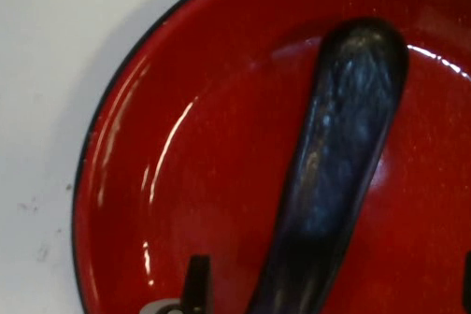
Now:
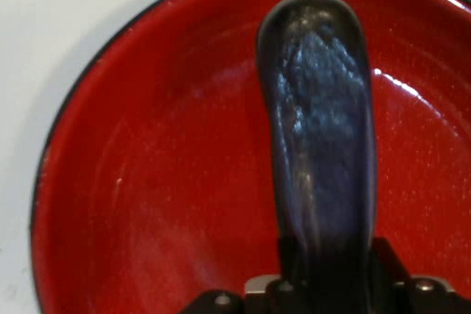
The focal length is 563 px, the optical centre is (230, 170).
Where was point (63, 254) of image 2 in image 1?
[104, 217]
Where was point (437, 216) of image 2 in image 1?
out of view
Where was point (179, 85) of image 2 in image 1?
[236, 57]
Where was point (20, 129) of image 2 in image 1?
[67, 88]
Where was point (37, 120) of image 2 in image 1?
[86, 80]
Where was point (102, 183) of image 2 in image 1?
[148, 150]
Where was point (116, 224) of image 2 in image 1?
[158, 193]
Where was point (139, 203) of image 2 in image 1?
[183, 173]
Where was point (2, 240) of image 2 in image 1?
[39, 199]
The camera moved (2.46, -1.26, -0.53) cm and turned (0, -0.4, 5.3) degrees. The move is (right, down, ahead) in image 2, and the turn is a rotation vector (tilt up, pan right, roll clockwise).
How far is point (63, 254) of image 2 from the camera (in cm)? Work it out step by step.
Same point in image 1: (104, 217)
Lens distortion: small
With the camera's turn undone = (104, 217) rotated by (0, 0.4, -5.3) degrees = (113, 228)
Disparity in x = 113 − 63 = 50 px
Pixels from centre = 113 − 230 = -117 px
Depth = (focal length × move right − pixels from centre × move ahead) / disparity = (563 × 2.46 − (-117) × (-0.53)) / 50 = (1384.98 − 62.01) / 50 = 1322.97 / 50 = 26.5 cm
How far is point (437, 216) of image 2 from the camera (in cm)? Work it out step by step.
Same point in image 1: out of view, so can't triangulate
Depth ≈ 26.8 cm
